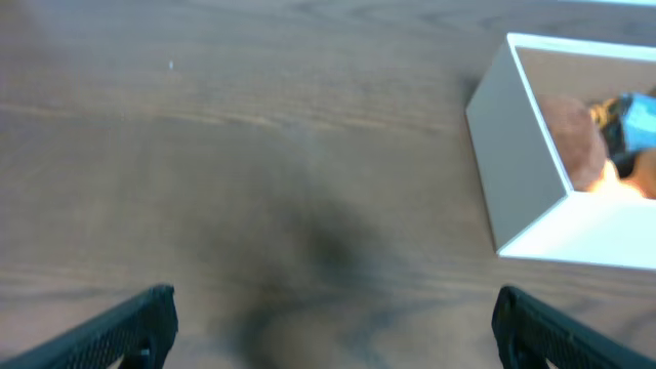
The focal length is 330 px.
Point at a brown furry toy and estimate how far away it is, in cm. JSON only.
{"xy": [577, 137], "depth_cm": 27.3}
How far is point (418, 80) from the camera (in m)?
0.427
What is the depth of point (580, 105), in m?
0.282
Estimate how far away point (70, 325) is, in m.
0.244
